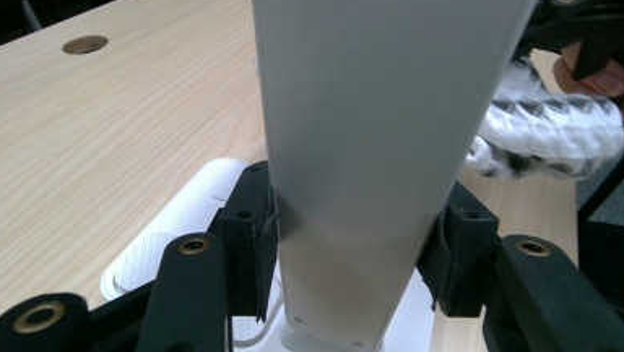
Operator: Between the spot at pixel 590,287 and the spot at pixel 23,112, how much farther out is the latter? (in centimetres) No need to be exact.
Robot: 26 cm.
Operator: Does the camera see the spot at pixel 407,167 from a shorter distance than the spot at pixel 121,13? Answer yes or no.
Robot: Yes.
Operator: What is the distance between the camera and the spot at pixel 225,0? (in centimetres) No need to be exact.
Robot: 51 cm.
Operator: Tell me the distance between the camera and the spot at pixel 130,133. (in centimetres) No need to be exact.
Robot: 30 cm.
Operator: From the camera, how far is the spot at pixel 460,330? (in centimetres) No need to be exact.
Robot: 19 cm.
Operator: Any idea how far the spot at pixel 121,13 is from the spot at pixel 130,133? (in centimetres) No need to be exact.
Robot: 28 cm.
